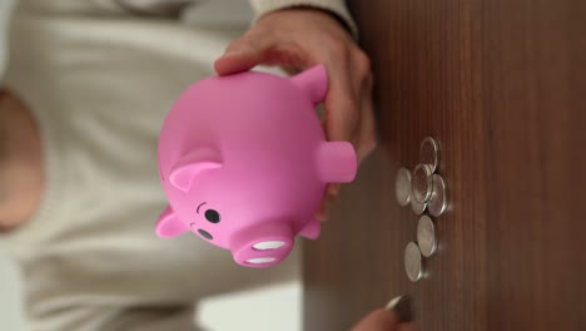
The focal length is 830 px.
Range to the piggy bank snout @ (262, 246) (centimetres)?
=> 47.7
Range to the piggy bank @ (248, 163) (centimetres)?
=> 46.6
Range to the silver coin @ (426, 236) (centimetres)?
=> 49.4
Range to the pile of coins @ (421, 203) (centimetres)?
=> 49.9
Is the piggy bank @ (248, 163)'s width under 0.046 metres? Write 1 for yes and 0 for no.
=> 0
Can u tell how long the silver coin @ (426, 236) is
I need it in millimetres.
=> 24
